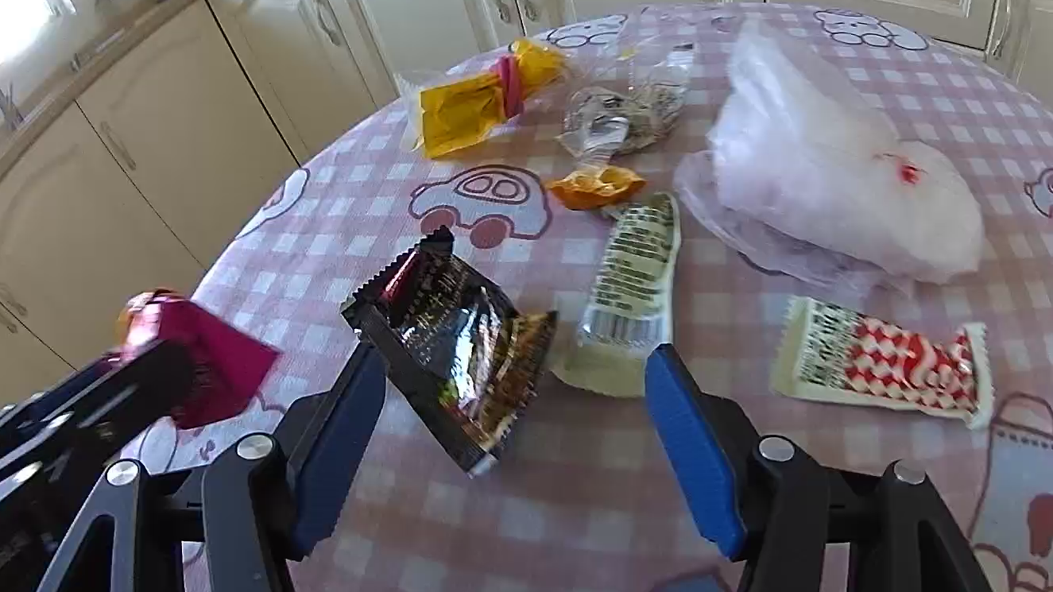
If the robot collected items in top-down order as shown in the photo, which of the orange scrap at (594, 187) or the black snack wrapper at (459, 338) would be collected later? Format: JSON
=> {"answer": "the black snack wrapper"}
Which direction, right or left, is a sideways-moving arm going if it passes over the red-and-white wrapper at (880, 354) before the black snack wrapper at (459, 338)? Format: JSON
=> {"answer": "left"}
If someone blew on the red-and-white wrapper at (880, 354) from the side facing the middle of the photo, which way would it drift in the image, left or right? Format: JSON
=> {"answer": "right"}
If this photo were flipped horizontally, which side would the white plastic bag at (841, 172) be on, right or left? Format: JSON
=> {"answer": "left"}
